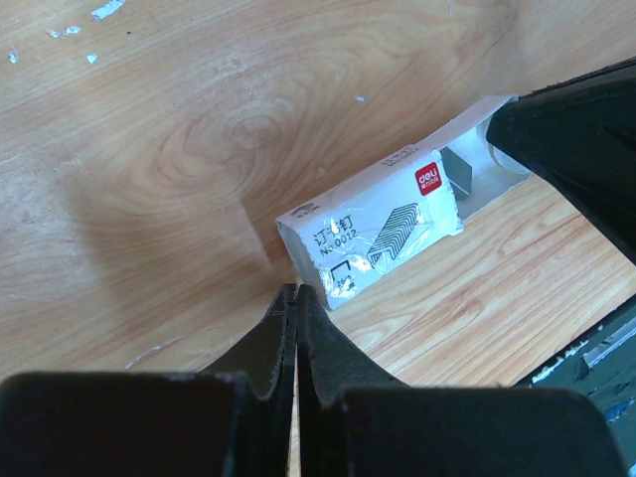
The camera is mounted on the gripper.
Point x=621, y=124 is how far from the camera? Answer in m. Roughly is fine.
roughly 0.11 m

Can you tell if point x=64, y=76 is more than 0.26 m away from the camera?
no

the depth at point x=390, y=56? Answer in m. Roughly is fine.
roughly 0.15 m

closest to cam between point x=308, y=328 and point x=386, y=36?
point x=308, y=328

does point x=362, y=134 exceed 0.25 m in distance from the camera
no

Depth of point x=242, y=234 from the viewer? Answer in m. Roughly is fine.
roughly 0.14 m

